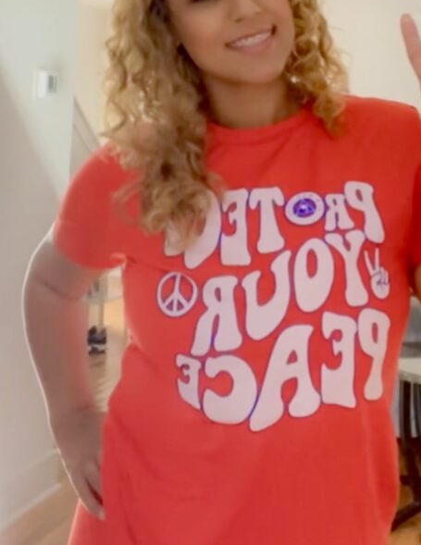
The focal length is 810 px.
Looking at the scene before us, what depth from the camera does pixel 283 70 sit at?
0.84 metres

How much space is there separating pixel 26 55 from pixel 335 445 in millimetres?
1866

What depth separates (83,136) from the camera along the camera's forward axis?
10.5 feet

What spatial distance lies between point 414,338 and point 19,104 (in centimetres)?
146

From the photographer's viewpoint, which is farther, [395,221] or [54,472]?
[54,472]

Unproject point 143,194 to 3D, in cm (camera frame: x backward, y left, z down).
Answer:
(-81, 7, -8)

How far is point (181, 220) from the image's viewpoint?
2.53ft

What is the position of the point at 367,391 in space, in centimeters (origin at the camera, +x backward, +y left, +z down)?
(-74, -14, 11)

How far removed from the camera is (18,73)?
2272mm

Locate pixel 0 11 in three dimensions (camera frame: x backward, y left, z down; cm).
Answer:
(-217, 56, -70)

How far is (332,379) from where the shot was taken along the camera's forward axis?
720 millimetres

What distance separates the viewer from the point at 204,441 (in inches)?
29.2

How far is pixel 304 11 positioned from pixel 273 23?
0.12m

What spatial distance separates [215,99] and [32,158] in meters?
1.63

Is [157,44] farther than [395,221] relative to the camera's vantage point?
Yes

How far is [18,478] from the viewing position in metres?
2.49

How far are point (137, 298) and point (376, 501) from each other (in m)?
0.30

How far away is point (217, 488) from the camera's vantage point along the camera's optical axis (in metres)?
0.74

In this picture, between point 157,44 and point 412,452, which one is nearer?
point 157,44

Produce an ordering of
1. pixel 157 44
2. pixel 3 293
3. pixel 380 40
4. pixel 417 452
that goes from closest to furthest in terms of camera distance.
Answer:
pixel 157 44, pixel 3 293, pixel 417 452, pixel 380 40

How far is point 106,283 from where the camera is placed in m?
3.99

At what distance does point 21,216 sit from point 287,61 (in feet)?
5.47

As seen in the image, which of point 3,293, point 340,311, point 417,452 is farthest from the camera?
point 417,452
